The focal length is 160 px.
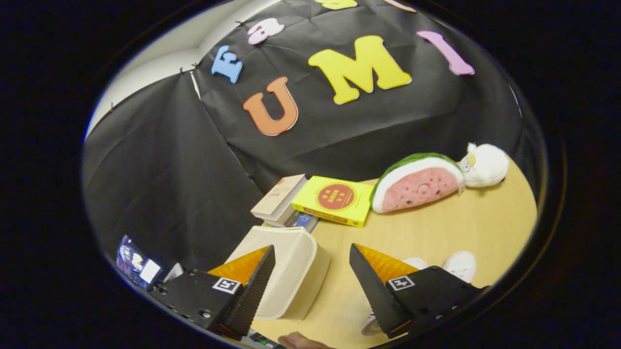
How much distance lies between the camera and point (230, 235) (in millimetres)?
864

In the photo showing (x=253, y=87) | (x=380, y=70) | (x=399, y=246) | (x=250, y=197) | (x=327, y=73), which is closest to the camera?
(x=399, y=246)

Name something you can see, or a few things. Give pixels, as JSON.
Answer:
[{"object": "tabletop", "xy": [461, 223]}, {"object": "cream storage box", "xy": [286, 271]}]

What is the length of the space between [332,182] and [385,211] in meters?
0.223

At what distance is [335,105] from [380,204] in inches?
18.17

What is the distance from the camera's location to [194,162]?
0.754 meters

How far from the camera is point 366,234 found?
0.402 metres

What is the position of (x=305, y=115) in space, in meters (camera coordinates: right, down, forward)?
(-0.041, -0.321, 0.640)

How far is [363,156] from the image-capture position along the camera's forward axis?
2.135ft

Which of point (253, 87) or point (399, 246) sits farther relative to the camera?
point (253, 87)

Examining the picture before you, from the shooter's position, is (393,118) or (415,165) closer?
(415,165)

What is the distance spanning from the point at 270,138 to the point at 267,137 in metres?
0.019

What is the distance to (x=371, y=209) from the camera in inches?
18.68

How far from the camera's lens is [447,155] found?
18.49 inches

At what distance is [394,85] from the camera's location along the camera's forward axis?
0.418 meters

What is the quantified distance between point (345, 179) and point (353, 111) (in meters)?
0.369

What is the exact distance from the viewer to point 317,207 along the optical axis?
1.604ft

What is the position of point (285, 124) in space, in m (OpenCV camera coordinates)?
(-0.143, -0.296, 0.707)
